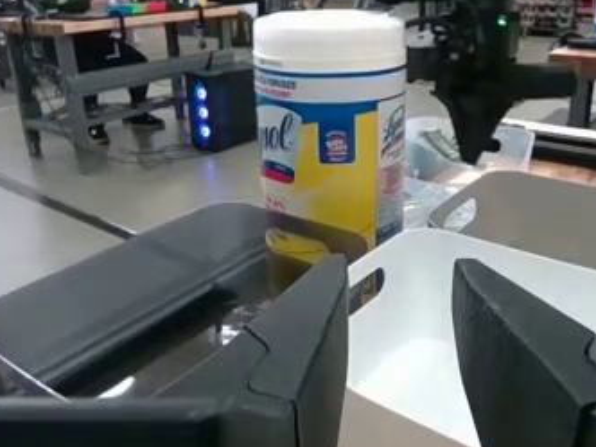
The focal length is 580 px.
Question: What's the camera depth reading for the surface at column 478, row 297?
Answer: around 0.1 m

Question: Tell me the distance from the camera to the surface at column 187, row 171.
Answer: around 3.3 m

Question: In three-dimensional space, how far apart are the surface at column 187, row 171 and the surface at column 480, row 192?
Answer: around 2.9 m

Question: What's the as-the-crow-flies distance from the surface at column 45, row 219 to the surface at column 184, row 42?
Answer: around 1.6 m

